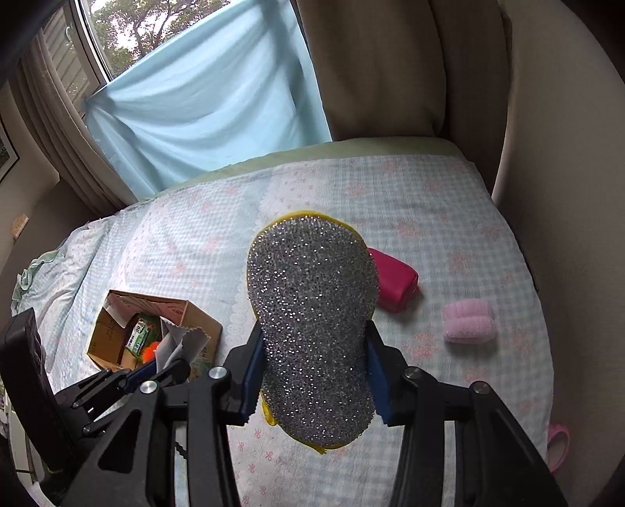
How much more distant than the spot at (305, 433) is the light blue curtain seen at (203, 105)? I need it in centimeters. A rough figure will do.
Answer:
66 centimetres
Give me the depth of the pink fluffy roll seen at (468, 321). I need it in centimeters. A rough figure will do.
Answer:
25 centimetres
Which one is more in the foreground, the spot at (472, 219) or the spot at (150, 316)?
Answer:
the spot at (472, 219)
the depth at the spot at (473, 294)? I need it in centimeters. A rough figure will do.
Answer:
31 centimetres
